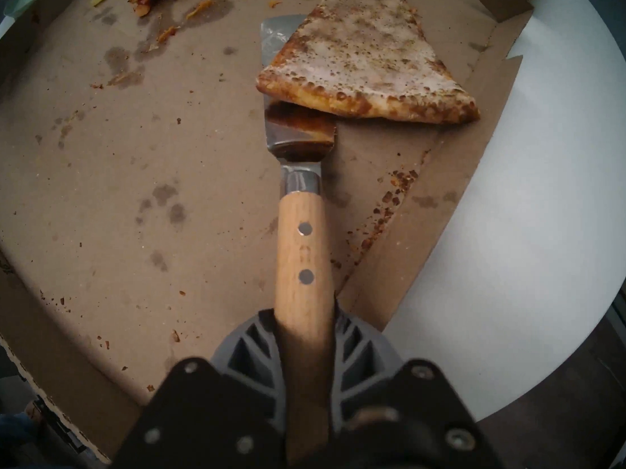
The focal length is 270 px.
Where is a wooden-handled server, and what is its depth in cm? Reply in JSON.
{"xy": [300, 134], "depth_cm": 14.9}
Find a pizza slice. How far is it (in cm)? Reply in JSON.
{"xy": [360, 59], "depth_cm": 17.0}
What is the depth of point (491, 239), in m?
0.17
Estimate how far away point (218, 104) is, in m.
0.18
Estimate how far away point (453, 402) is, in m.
0.06
